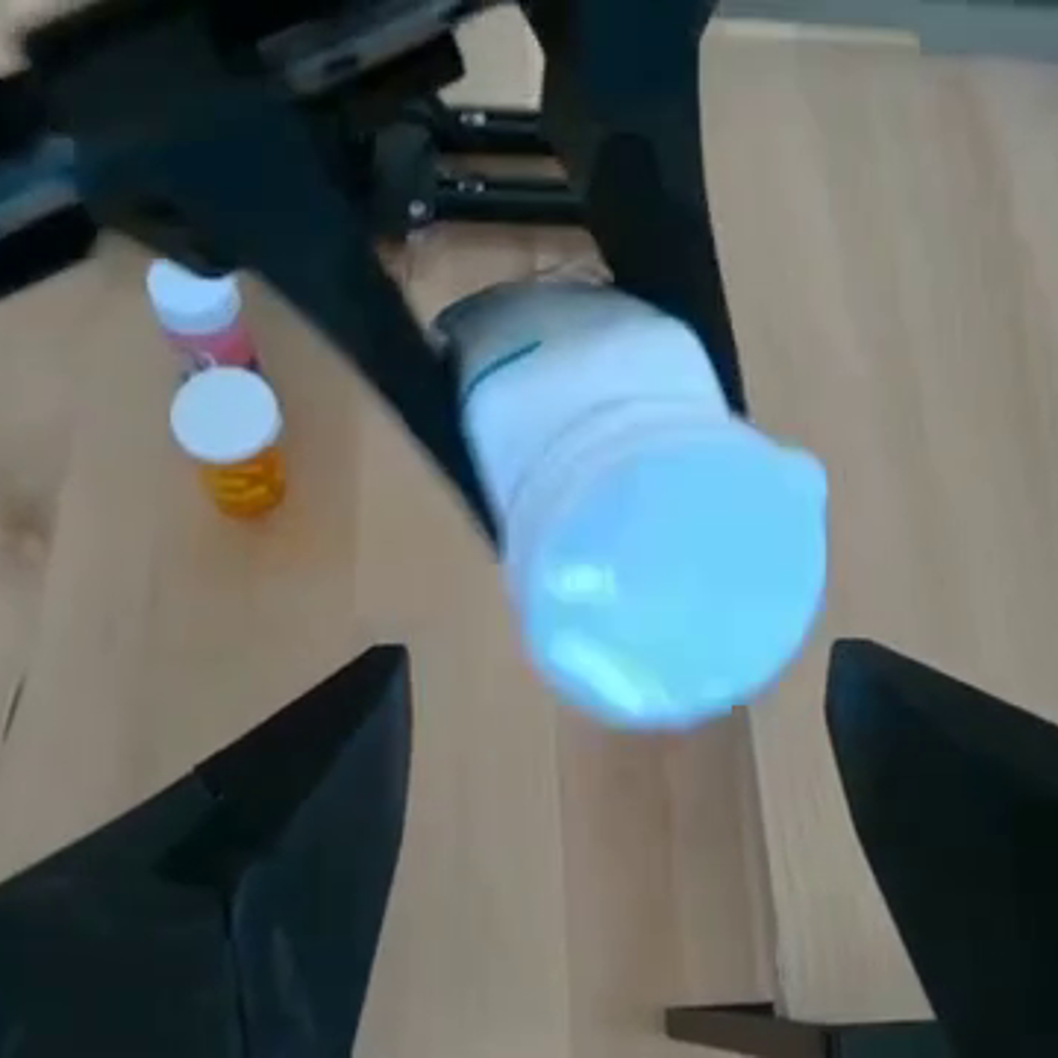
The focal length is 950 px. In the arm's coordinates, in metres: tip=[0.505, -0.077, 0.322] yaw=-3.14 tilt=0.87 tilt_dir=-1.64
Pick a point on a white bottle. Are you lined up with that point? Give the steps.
White bottle: pixel (656, 509)
Going straight down, the gripper lands at: (617, 709)
Offset right in the image: about 0.003 m
Offset up in the image: about 0.020 m
Image right, in the arm's axes = (cos(yaw), sin(yaw)) = (cos(-3.14), sin(-3.14)) = (-1.000, -0.002)
Image up, in the arm's axes = (-sin(yaw), cos(yaw)) = (0.002, -1.000)
Move = offset right * image right + offset up * image up = 0.003 * (-1.000, -0.002) + 0.020 * (0.002, -1.000) = (-0.003, -0.020) m
New position = tip + move = (0.505, -0.077) + (-0.003, -0.020) = (0.502, -0.097) m
Length of the move = sqrt((-0.003)^2 + (-0.020)^2) = 0.02022 m
Lined up (within 0.02 m)? 0.02022 >= 0.02, so no
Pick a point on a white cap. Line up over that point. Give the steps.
White cap: pixel (227, 412)
Going straight down, the gripper lands at: (617, 709)
Offset right in the image: about -0.126 m
Offset up in the image: about 0.202 m
Image right, in the arm's axes = (cos(yaw), sin(yaw)) = (cos(-3.14), sin(-3.14)) = (-1.000, -0.002)
Image up, in the arm's axes = (-sin(yaw), cos(yaw)) = (0.002, -1.000)
Move = offset right * image right + offset up * image up = -0.126 * (-1.000, -0.002) + 0.202 * (0.002, -1.000) = (0.126, -0.202) m
New position = tip + move = (0.505, -0.077) + (0.126, -0.202) = (0.631, -0.279) m
Length of the move = sqrt(0.126^2 + (-0.202)^2) = 0.238 m
Lined up before moving (within 0.02 m)? 0.238 >= 0.02, so no
